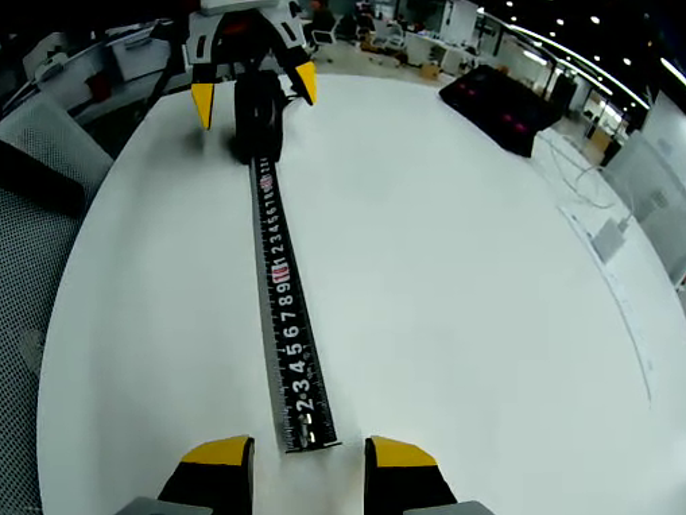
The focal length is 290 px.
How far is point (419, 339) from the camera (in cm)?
16.2
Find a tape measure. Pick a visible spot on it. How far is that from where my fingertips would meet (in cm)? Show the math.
Where the fingertips would meet: at (315, 428), depth ≈ 12.5 cm
Tape measure: at (295, 375), depth ≈ 14.0 cm
Forward = object depth - fingertip depth = 14.0 - 12.5 = 1.5 cm
Right of the fingertips ≈ -1.0 cm
Down from the fingertips ≈ -2.3 cm
Distance = √(forward² + right² + down²) = √(1.5² + (-1.0)² + (-2.3)²) = 2.9 cm
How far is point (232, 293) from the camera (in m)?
0.176
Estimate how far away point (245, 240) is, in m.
0.199
